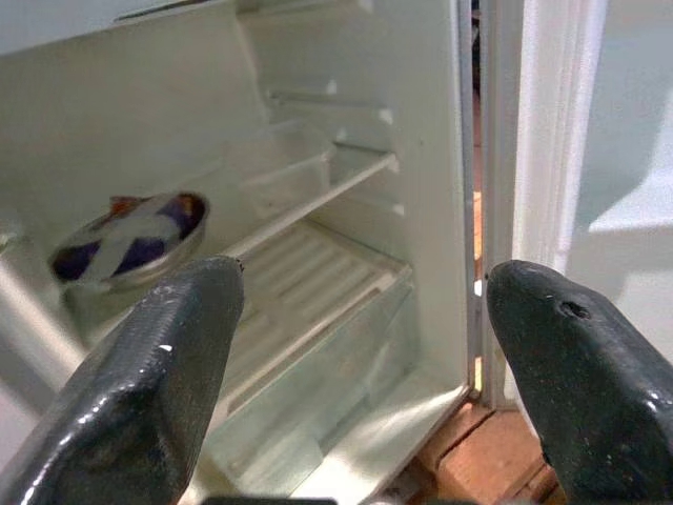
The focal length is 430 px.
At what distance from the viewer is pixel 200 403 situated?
0.07 meters

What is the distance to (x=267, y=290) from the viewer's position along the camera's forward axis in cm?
61.8

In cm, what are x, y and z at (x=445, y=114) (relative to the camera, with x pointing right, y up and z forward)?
(11.3, 15.1, 45.5)

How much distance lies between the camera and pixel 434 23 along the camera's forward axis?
404mm

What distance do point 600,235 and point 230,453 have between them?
1.476 ft

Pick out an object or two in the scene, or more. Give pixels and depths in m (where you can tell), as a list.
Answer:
- clear drawer (317,390)
- dark bowl (131,237): 0.412 m

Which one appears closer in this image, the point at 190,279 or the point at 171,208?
the point at 190,279

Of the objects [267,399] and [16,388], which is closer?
[16,388]

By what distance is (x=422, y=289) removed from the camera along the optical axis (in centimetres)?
65.8

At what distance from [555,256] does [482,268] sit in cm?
12.3

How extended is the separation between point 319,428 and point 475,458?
270 mm

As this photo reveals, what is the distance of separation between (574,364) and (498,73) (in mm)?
386

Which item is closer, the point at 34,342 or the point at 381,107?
the point at 34,342

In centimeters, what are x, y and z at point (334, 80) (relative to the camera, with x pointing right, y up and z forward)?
(-0.7, 22.0, 53.4)

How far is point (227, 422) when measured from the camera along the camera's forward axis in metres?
0.46

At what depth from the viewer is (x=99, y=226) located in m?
0.44

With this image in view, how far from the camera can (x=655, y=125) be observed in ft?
1.25

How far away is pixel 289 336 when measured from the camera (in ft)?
1.78
